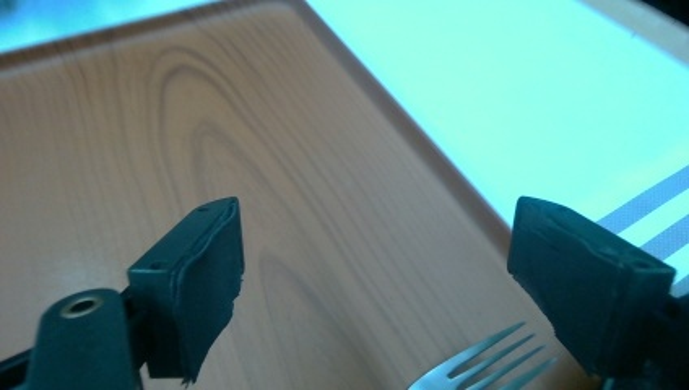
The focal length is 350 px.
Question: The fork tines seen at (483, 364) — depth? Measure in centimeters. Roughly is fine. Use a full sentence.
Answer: The fork tines seen at (483, 364) has a depth from the camera of 16 cm.

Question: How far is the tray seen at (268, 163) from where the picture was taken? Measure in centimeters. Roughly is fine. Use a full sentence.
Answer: The depth of the tray seen at (268, 163) is 22 cm.

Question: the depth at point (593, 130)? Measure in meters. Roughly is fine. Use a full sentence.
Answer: Seen from the camera, point (593, 130) lies at a depth of 0.25 m.

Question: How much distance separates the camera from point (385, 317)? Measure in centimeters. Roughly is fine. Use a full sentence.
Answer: Point (385, 317) is at a depth of 17 cm.

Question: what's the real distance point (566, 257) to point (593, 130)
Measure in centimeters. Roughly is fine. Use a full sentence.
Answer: The distance from point (566, 257) to point (593, 130) is 22 cm.

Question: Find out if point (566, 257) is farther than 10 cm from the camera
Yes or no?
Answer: No.

